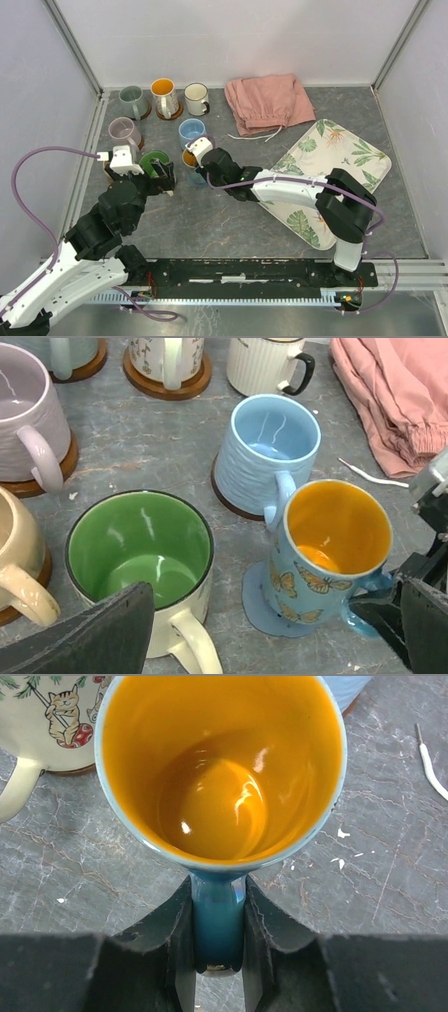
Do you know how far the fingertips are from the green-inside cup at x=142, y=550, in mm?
276 millimeters

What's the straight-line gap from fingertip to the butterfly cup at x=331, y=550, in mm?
266 millimeters

